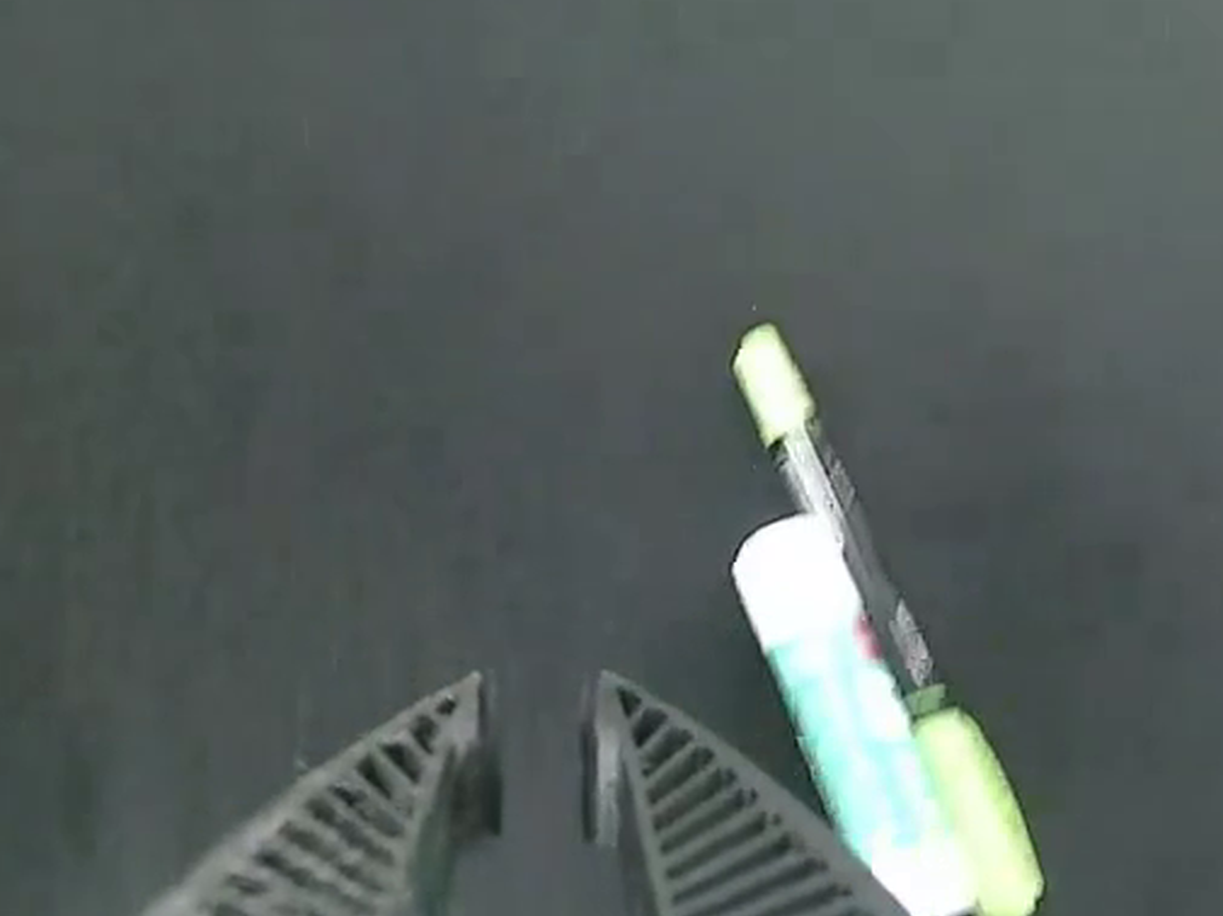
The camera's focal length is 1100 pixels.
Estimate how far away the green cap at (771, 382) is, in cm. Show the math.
Real size ~ 1.3 cm
Opposite edges: (745, 394), (798, 371)
Size in pixels = sqrt((798 - 745)**2 + (394 - 371)**2) = 58 px
Depth = focal length * real size / size in pixels = 1100 * 1.3 / 58 = 24.7 cm
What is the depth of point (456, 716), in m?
0.122
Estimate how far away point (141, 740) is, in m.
0.214
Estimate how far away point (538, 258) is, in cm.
27.2
